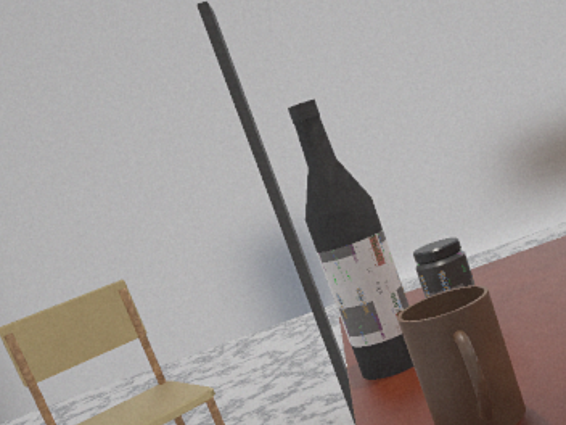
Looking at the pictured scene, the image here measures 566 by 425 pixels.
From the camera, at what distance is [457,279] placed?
90.9 centimetres

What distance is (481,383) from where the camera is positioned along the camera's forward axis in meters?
0.528

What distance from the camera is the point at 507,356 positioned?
584 mm

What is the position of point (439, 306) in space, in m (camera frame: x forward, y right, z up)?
(0.635, 0.132, -0.079)

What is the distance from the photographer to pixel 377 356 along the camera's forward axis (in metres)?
0.811

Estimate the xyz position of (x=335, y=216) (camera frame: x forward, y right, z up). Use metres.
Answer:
(0.800, 0.055, -0.005)

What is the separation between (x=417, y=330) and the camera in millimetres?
576

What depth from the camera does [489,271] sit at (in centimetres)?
112.6

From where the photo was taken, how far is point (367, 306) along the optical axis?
31.70 inches

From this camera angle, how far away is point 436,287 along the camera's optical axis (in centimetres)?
91.5

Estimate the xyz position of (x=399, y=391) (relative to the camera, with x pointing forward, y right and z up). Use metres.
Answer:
(0.751, 0.116, -0.180)

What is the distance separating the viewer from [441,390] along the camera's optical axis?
57.6cm
